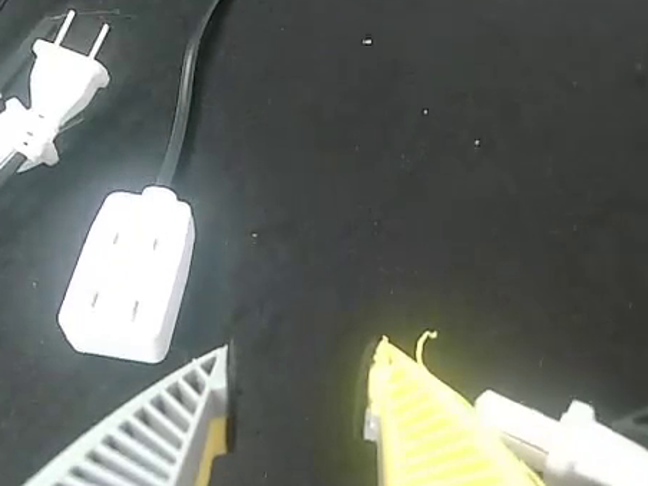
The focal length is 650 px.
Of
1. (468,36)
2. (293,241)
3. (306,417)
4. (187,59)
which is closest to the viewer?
(306,417)

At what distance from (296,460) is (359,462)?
18 mm

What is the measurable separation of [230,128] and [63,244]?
7.2cm

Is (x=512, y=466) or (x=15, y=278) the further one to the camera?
(x=15, y=278)

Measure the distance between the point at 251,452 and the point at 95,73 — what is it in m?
0.130

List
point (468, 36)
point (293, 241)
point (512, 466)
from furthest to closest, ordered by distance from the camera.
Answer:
point (468, 36) > point (293, 241) > point (512, 466)

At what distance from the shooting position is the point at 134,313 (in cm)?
18.2

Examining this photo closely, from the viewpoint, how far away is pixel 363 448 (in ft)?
0.624

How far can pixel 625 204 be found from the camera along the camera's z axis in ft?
0.785

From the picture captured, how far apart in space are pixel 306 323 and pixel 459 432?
0.381 feet

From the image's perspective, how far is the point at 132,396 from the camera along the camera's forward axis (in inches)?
7.51

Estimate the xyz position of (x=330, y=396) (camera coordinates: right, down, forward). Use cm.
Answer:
(0.2, 4.6, 19.6)

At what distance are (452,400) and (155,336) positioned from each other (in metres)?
0.105

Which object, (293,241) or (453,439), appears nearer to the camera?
(453,439)

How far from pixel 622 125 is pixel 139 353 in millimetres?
197

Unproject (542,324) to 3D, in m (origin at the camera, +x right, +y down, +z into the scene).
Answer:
(0.070, 0.026, 0.214)

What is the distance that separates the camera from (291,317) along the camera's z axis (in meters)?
0.207

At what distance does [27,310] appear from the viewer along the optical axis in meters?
0.200

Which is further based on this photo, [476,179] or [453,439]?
[476,179]

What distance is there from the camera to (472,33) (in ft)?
0.897

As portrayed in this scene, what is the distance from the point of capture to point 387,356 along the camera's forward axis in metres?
0.111

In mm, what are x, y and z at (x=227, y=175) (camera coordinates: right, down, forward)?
(-34, -24, 230)

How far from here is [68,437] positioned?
18.4 cm
